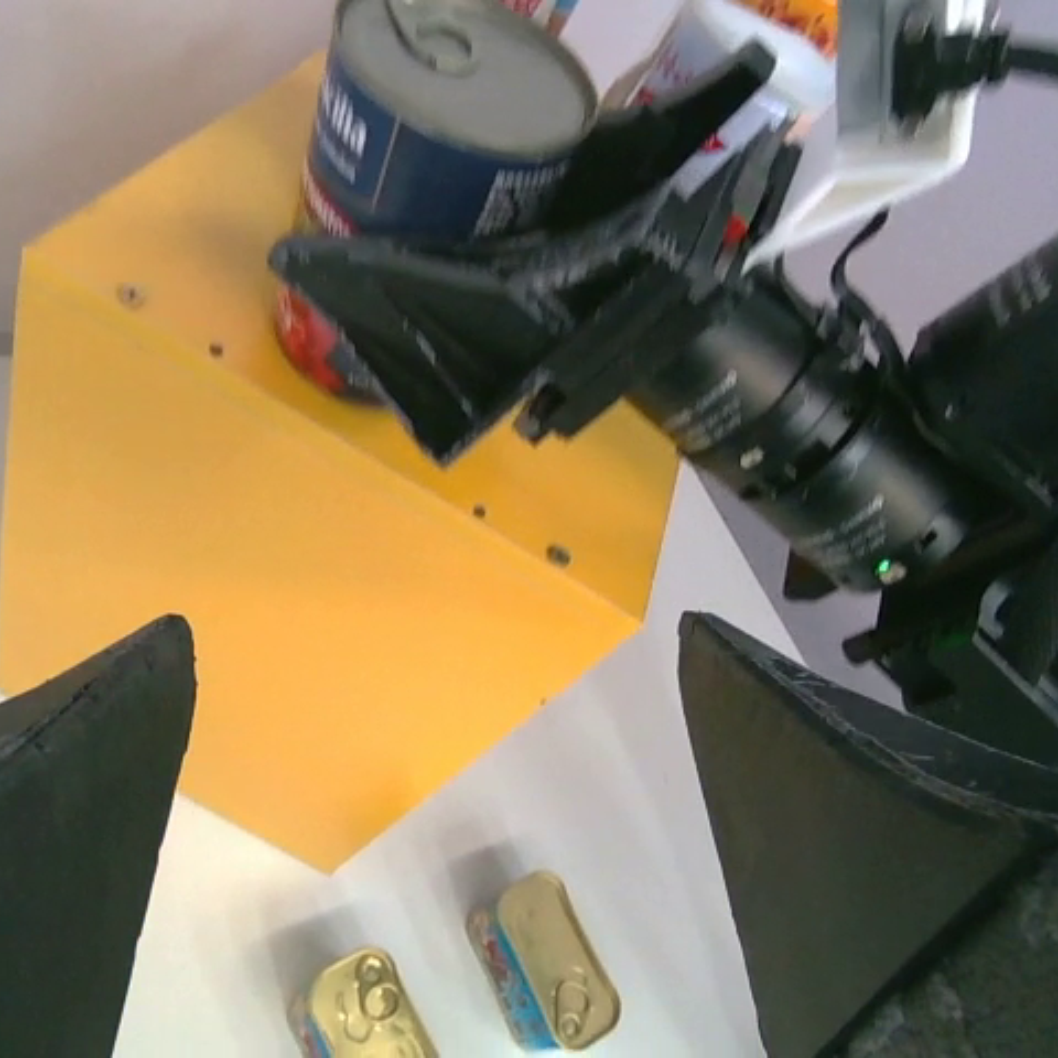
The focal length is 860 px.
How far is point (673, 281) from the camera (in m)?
0.185
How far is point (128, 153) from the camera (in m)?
0.597
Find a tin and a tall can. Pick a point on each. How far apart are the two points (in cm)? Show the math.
Tin: pixel (560, 1003), depth ~ 51.7 cm
Tall can: pixel (452, 120), depth ~ 21.4 cm
Difference in the image plane ~ 39.6 cm
Depth difference = 51.7 - 21.4 = 30.3 cm
Straight-line distance = sqrt(difference in the image plane**2 + depth difference**2) = sqrt(39.6**2 + 30.3**2) = 49.9 cm
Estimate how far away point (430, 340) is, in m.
0.240
